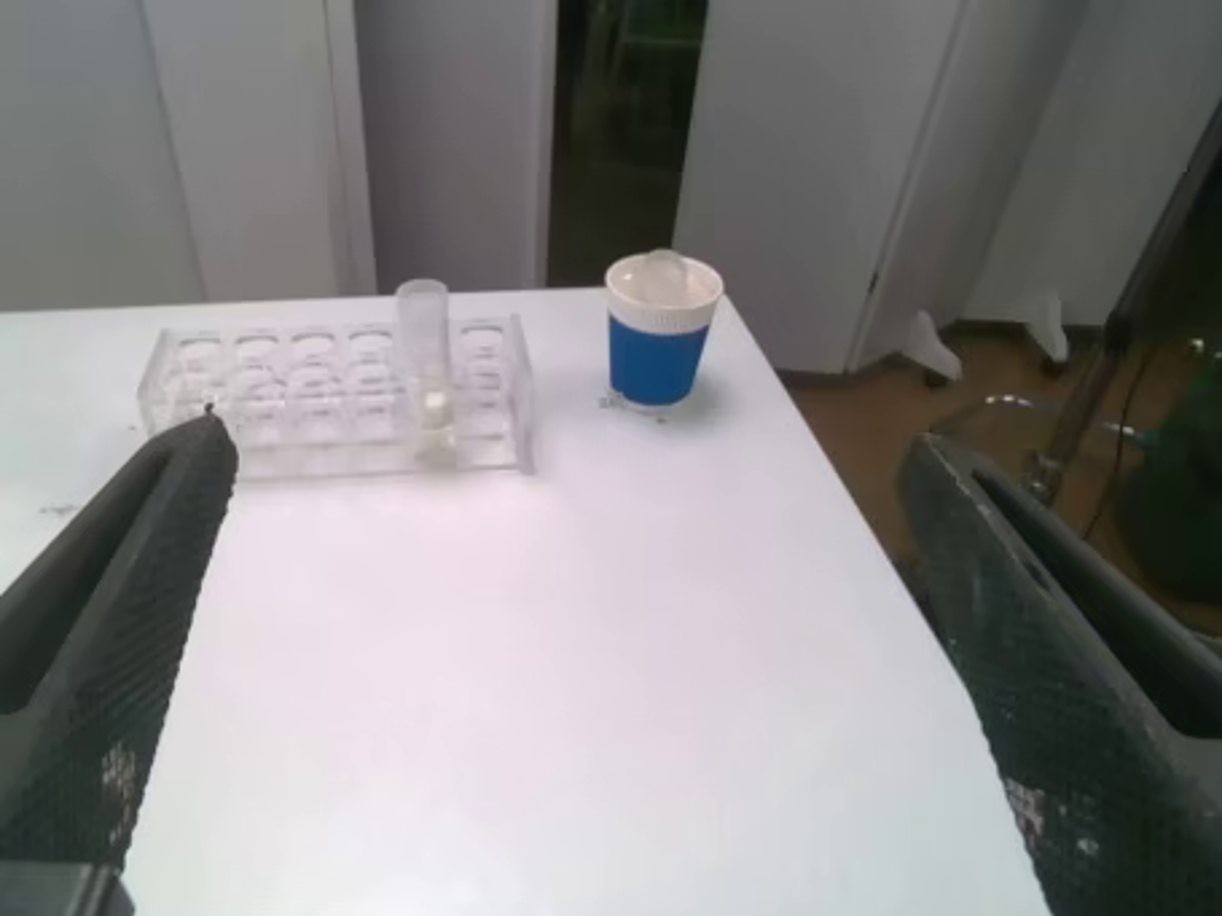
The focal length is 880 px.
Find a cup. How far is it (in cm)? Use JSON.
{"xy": [664, 286], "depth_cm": 59.4}
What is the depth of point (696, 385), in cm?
64.5
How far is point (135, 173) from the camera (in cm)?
135.2
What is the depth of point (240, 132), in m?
1.220
